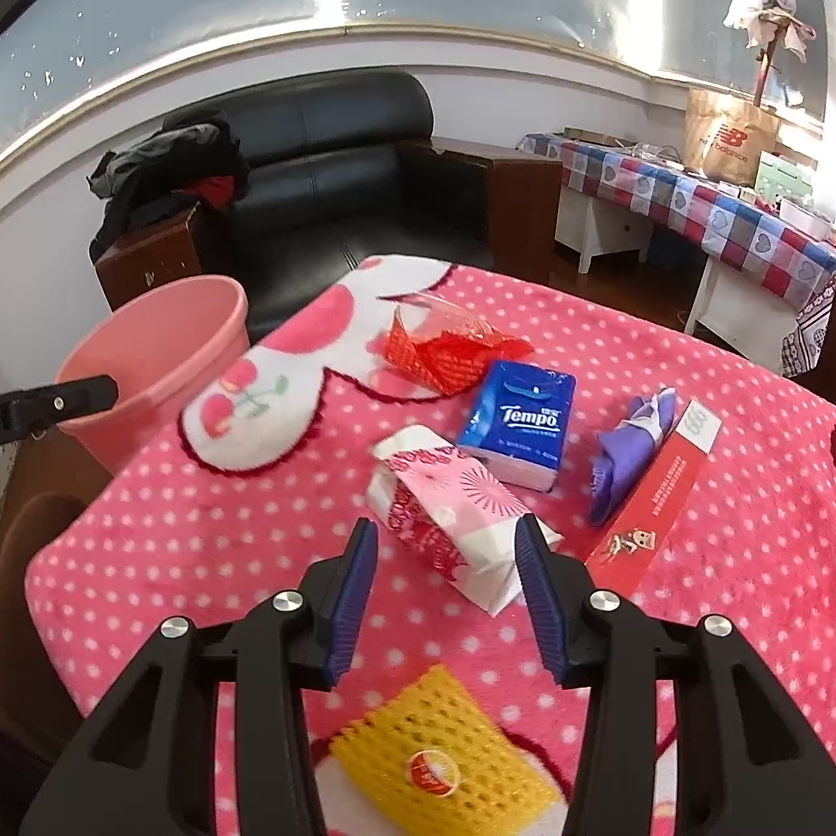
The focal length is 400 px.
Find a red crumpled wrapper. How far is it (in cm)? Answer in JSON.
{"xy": [444, 354], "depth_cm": 24.0}
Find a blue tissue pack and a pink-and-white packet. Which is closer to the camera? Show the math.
Blue tissue pack: at (518, 422), depth ~ 20.4 cm
Pink-and-white packet: at (451, 515), depth ~ 15.4 cm
Compare the depths: 15.4 < 20.4
Closer to the camera: pink-and-white packet
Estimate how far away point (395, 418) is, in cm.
24.5
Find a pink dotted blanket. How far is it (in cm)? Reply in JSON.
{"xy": [187, 534], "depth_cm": 18.3}
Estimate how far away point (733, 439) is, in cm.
22.5
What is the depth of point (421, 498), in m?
0.159
